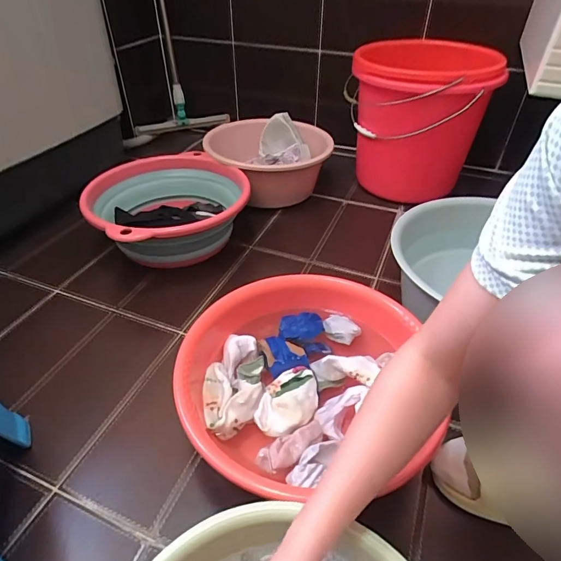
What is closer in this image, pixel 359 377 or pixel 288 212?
pixel 359 377

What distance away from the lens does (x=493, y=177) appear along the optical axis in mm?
1230

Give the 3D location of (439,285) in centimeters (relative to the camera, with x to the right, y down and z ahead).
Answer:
(33.6, 1.0, 84.8)

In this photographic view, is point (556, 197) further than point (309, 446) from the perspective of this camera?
No

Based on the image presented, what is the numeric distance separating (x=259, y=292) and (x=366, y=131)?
59.2cm

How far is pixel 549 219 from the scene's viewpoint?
9.61 inches

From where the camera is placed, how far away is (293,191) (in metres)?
1.040

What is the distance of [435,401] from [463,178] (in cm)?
105.0

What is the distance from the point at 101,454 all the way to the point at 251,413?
8.70 inches

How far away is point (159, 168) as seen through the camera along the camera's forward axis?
1.006 m

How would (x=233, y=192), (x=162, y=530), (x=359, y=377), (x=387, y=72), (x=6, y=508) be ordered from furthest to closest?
(x=233, y=192) > (x=387, y=72) > (x=6, y=508) > (x=359, y=377) > (x=162, y=530)

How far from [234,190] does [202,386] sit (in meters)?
0.573

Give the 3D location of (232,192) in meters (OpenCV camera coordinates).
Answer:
(-0.122, -0.223, 1.016)

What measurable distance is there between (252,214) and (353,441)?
77.5cm

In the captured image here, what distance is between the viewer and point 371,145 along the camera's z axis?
101.5 cm

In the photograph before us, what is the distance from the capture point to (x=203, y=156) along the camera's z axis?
39.88 inches

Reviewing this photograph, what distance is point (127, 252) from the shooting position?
2.791 ft

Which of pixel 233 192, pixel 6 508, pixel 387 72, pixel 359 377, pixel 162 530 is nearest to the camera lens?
pixel 162 530

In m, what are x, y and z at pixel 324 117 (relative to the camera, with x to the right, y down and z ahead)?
(0.140, -0.521, 1.279)

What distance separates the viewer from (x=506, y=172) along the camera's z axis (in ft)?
4.043

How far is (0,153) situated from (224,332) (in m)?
0.826

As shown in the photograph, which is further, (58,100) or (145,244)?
(58,100)

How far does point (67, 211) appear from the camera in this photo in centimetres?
99.7
